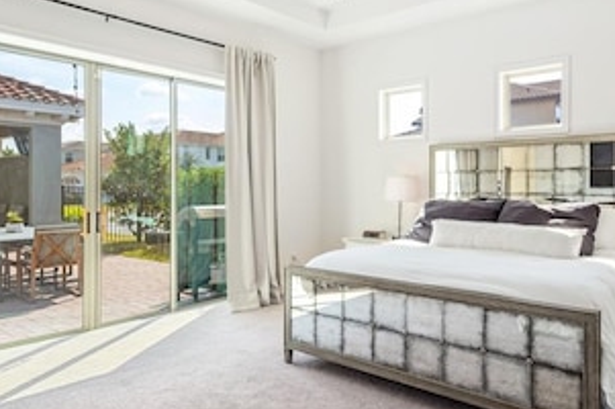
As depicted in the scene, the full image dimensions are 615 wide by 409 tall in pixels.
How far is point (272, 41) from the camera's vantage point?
18.6 feet

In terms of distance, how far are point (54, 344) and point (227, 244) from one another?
5.45 ft

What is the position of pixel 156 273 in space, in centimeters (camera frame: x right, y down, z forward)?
(-139, 64, 512)

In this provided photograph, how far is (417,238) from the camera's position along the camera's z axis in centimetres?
442

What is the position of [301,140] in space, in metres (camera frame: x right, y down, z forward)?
(-0.04, -0.74, 6.06)

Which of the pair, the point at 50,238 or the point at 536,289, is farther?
the point at 50,238

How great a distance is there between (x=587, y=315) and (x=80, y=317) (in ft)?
13.0

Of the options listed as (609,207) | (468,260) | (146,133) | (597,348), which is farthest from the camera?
(146,133)

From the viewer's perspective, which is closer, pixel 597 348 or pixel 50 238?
pixel 597 348

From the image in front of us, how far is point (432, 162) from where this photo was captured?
17.0 ft

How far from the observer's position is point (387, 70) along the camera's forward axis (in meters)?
5.60

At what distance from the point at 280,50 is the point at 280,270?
7.86 feet

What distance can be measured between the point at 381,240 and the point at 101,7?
10.6ft

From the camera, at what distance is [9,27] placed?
12.7 feet

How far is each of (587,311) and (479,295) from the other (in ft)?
1.78

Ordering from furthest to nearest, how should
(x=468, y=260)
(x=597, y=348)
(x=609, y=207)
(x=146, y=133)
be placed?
(x=146, y=133)
(x=609, y=207)
(x=468, y=260)
(x=597, y=348)

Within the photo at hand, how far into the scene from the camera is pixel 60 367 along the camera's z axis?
12.4 ft

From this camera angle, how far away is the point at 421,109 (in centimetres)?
538

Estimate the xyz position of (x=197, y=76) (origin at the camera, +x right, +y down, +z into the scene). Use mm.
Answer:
(-1015, -1217, 5095)

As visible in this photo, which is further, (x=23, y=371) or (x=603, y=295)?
(x=23, y=371)

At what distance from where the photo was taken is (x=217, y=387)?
3.30 meters

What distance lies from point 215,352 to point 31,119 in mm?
2323

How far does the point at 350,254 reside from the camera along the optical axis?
11.8 ft
